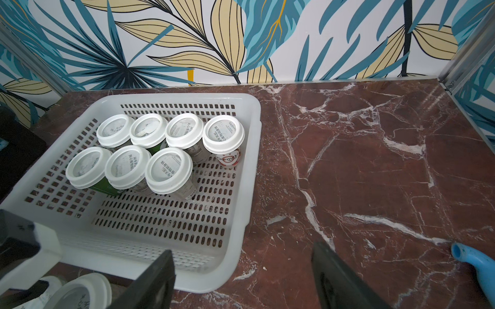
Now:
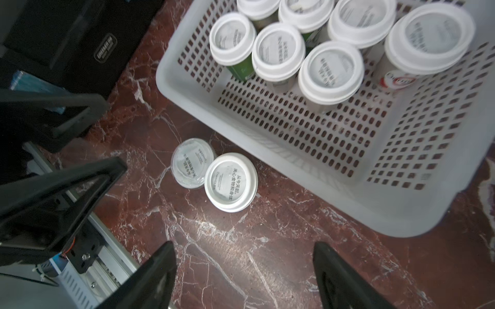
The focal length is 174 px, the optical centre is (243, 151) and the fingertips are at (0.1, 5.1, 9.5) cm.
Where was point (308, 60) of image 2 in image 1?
[147, 164]
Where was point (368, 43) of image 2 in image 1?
[189, 144]
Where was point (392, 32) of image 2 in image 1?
[202, 135]
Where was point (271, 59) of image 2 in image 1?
[124, 172]
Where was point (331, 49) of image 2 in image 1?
[166, 153]
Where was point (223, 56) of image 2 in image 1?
[80, 181]
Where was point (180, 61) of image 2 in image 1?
[29, 199]
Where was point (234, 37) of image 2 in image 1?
[93, 164]
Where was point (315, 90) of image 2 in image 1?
[159, 184]
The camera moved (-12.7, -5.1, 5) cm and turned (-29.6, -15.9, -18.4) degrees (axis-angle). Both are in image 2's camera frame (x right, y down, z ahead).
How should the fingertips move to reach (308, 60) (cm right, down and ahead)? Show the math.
In image 1: (147, 164)
Lens distortion: small
Corrected for the turn = (147, 164) rotated by (29.6, 15.9, 18.4) degrees = (210, 48)
Parallax in x = 210 - 308 = -98 px
Pixels from centre = 210 - 243 = -33 px
Depth = (focal length · move right - pixels from centre · move ahead) / parallax = (174 · (-12.7) - (-33) · 5) / (-98) = (-2209.8 - (-165)) / (-98) = -2044.8 / (-98) = 20.9 cm
Right of the camera ≈ 7.8 cm
Down from the camera ≈ -10.2 cm
From the fingertips = (right, down, depth) - fingertips = (7.8, -10.2, 20.9) - (0.1, 5.1, 9.5) = (7.7, -15.3, 11.4) cm
Between the fingers? no
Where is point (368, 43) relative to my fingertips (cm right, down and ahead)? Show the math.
In image 1: (189, 144)
Lens distortion: small
Corrected for the turn = (189, 144) rotated by (29.6, 15.9, 18.4) degrees = (256, 34)
Parallax in x = 256 - 368 = -112 px
Pixels from centre = 256 - 243 = 13 px
Depth = (focal length · move right - pixels from centre · move ahead) / parallax = (174 · (-12.7) - 13 · 5) / (-112) = (-2209.8 - 65) / (-112) = -2274.8 / (-112) = 20.3 cm
Right of the camera ≈ 14.6 cm
Down from the camera ≈ -11.8 cm
From the fingertips = (right, down, depth) - fingertips = (14.6, -11.8, 20.3) - (0.1, 5.1, 9.5) = (14.5, -16.9, 10.8) cm
Between the fingers? no
